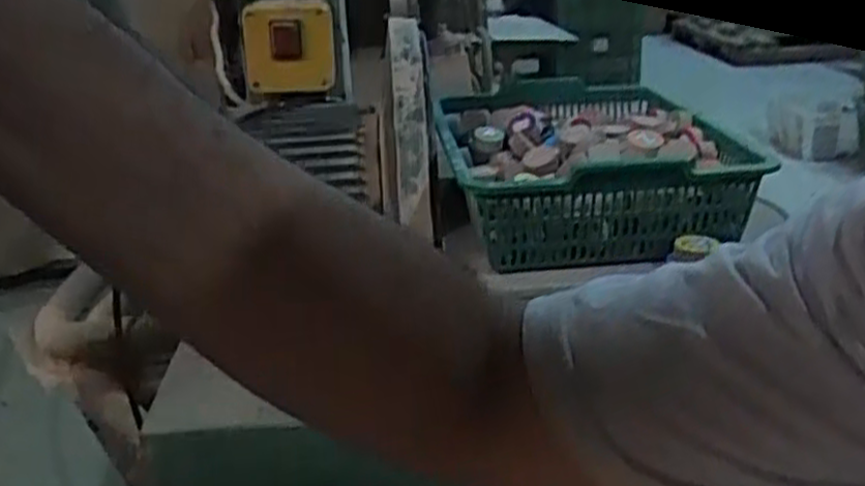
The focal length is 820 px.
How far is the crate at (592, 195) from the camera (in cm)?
72.0
